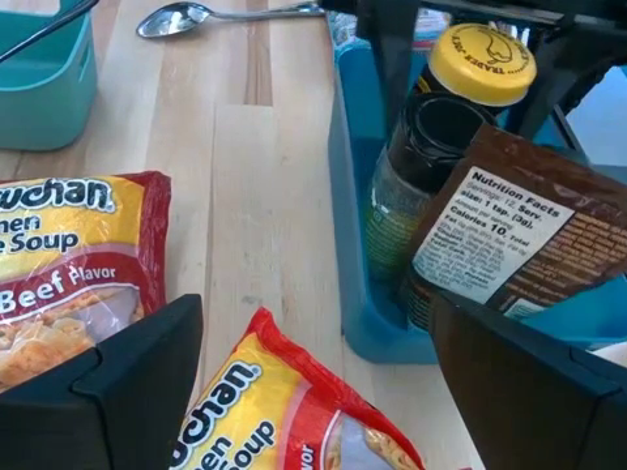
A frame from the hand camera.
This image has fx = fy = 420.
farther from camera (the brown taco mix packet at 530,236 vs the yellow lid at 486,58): the yellow lid
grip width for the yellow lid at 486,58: 5 centimeters
